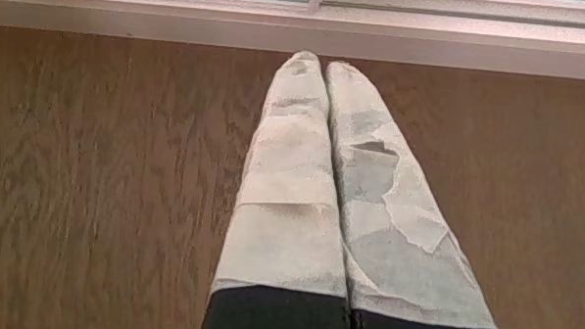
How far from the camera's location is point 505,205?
75.5 centimetres

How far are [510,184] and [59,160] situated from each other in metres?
0.53

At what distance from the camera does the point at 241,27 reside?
765mm

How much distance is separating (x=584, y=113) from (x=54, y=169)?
25.72 inches

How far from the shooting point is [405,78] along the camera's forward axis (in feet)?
2.63

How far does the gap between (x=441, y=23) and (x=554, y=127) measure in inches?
7.69

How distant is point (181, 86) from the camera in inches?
30.53

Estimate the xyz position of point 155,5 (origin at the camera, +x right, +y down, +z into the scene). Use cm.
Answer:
(-16.5, -19.0, 73.2)

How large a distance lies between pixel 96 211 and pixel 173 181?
93 millimetres

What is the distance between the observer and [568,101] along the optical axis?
80.8 cm

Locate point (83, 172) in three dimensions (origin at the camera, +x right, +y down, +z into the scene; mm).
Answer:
(-245, 9, 727)

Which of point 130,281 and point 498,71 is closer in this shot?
point 130,281

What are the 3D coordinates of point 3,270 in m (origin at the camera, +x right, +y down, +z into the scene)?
(-0.315, 0.115, 0.680)

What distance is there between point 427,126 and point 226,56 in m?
0.27

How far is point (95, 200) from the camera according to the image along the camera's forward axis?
0.72 metres

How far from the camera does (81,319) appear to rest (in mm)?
670

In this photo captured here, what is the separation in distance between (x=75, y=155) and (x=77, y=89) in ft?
0.29

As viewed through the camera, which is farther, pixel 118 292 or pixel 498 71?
pixel 498 71

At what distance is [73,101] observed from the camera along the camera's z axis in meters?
0.76

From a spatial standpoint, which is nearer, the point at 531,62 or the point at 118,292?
the point at 118,292

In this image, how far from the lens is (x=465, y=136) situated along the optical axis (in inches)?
30.75
